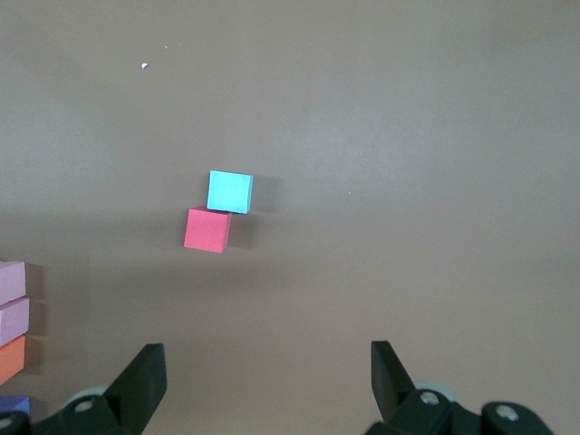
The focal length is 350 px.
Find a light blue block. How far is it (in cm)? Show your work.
Position in the image: (230, 189)
Endpoints: (209, 190), (251, 194)
Size in pixels = √((251 − 209)² + (194 − 190)²) = 42 px
Actual size ≈ 6.3 cm
Distance = focal length × actual size ÷ size in pixels = 350 × 6.3 ÷ 42 = 52.5 cm
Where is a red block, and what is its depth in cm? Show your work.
Position in the image: (208, 226)
Endpoints: (186, 226), (229, 232)
Size in pixels = √((229 − 186)² + (232 − 226)²) = 43 px
Actual size ≈ 6.5 cm
Distance = focal length × actual size ÷ size in pixels = 350 × 6.5 ÷ 43 = 52.9 cm
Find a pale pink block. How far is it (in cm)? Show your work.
Position in the image: (14, 312)
Endpoints: (14, 300), (14, 338)
Size in pixels = 338 − 300 = 38 px
Actual size ≈ 6.4 cm
Distance = focal length × actual size ÷ size in pixels = 350 × 6.4 ÷ 38 = 58.9 cm
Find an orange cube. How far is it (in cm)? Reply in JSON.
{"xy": [14, 360], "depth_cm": 59.2}
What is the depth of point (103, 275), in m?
0.604
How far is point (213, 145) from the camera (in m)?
0.579
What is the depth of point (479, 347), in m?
0.623
